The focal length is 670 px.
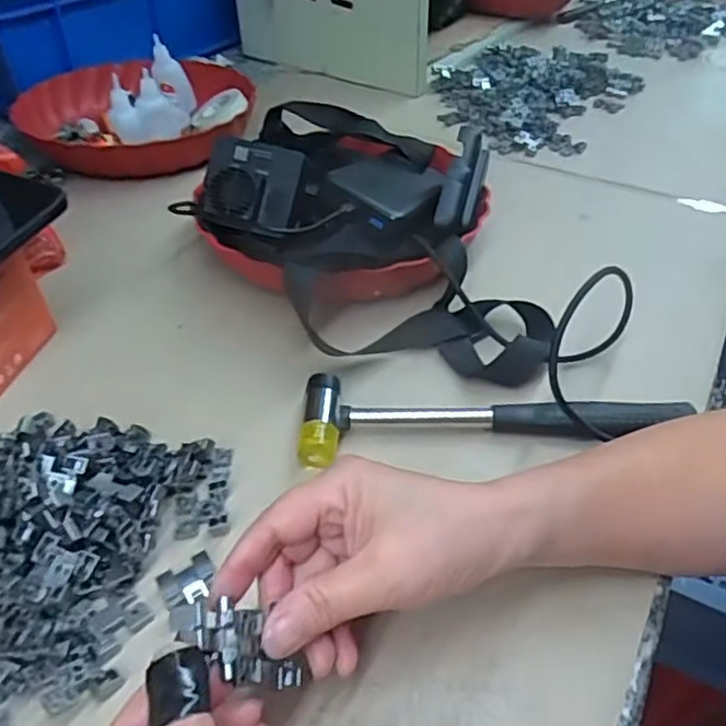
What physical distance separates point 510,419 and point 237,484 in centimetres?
17.1

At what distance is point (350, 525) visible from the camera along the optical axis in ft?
0.953

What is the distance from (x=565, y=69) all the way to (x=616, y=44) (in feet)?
0.699

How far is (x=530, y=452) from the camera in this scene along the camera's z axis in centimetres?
42.1

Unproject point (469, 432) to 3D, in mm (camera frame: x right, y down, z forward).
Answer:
(69, 44, 424)

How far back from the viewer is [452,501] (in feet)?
0.961

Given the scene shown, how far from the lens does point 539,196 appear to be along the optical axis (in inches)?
25.09

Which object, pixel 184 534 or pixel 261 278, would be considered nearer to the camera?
pixel 184 534

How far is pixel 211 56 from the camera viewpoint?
1000mm

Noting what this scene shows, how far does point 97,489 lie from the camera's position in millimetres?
381

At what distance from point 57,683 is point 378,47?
836 millimetres

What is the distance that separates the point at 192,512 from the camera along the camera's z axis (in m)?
0.392

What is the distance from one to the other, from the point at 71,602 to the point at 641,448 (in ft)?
0.975

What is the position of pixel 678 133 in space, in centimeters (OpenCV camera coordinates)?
(40.0, -29.0, 79.7)

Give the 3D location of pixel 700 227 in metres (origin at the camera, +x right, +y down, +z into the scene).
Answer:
(0.336, -0.134, 0.629)

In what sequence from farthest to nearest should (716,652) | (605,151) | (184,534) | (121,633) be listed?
(605,151)
(716,652)
(184,534)
(121,633)

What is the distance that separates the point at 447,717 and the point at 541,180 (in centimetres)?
52.1

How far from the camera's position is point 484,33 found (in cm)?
102.6

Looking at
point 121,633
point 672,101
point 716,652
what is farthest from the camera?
point 672,101

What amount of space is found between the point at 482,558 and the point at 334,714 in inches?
3.92

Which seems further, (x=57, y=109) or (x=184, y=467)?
(x=57, y=109)

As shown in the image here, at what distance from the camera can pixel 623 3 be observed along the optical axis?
1.167 m

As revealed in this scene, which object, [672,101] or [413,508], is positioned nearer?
[413,508]
